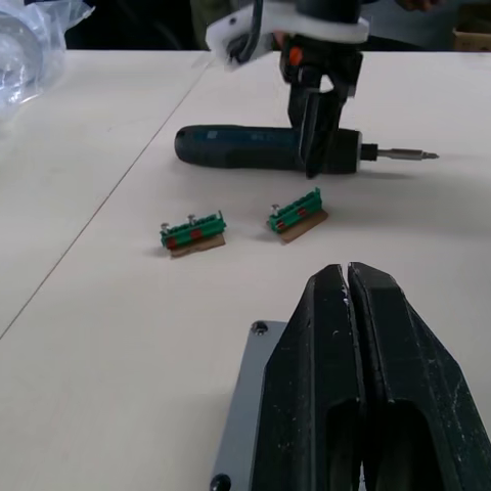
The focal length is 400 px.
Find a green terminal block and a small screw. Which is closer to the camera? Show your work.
Green terminal block: at (177, 237), depth ~ 30.4 cm
Small screw: at (259, 327), depth ~ 19.8 cm
Depths: 19.8 < 30.4
Closer to the camera: small screw
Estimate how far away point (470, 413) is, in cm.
5.8
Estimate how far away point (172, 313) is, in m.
0.271
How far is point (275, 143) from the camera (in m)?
0.351
